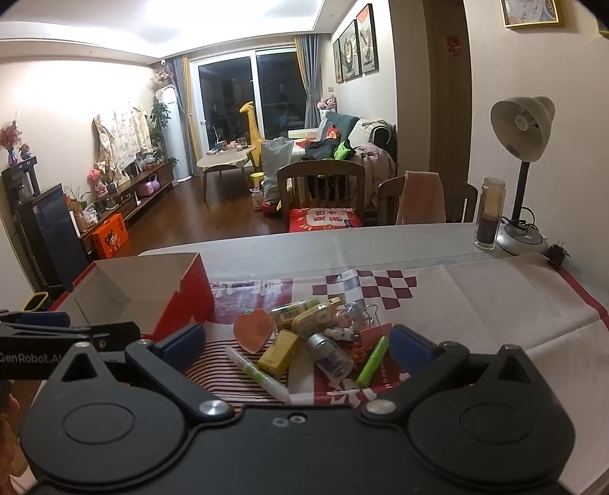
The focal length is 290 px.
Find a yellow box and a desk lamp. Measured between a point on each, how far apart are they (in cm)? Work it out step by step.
Yellow box: pixel (279, 352), depth ≈ 38.8 cm
Desk lamp: pixel (523, 126), depth ≈ 40.6 cm
Offset across the image ≈ 65.0 cm
Depth offset = 40.6 − 38.8 = 1.8 cm
Straight-line distance = √(offset across the image² + depth offset²) = √(65.0² + 1.8²) = 65.0 cm
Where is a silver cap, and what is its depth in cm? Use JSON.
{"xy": [315, 340], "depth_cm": 39.4}
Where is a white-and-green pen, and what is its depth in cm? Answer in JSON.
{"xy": [257, 372], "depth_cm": 36.4}
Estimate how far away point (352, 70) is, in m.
2.802
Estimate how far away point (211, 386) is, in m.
0.371
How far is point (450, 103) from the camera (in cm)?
182.0
